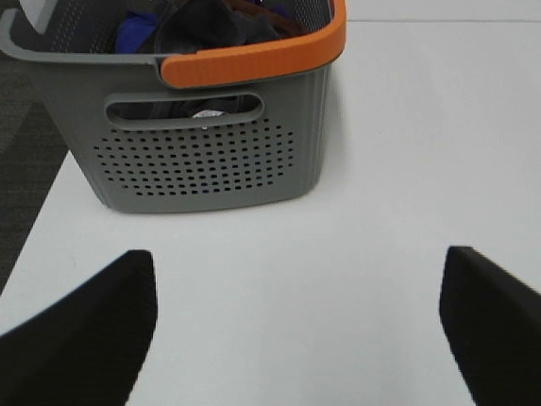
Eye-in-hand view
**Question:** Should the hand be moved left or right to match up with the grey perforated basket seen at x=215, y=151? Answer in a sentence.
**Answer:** Relative to the gripper, the grey perforated basket seen at x=215, y=151 is on the left.

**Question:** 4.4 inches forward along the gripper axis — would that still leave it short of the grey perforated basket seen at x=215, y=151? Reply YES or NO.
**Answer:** YES

